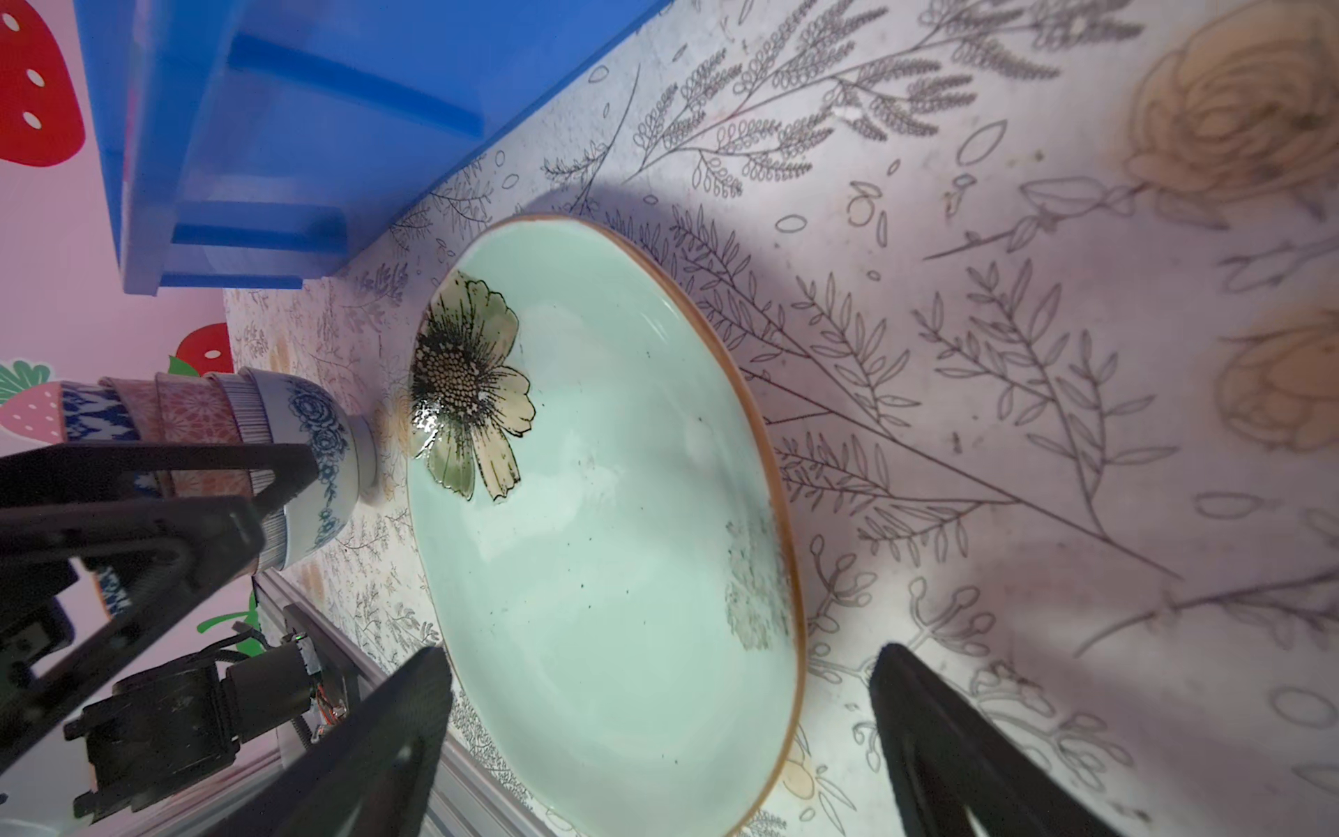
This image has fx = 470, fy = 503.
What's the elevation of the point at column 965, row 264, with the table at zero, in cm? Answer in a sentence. It's 0 centimeters up.
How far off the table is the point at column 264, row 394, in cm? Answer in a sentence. Its height is 6 centimeters.
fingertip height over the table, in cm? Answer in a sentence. The drop is 5 centimeters.
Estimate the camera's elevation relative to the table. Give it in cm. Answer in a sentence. The camera is at 11 centimeters.
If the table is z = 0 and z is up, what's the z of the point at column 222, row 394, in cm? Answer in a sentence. It's 7 centimeters up.
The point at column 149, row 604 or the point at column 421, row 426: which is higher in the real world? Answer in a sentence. It's the point at column 149, row 604.
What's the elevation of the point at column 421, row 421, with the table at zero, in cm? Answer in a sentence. It's 2 centimeters up.
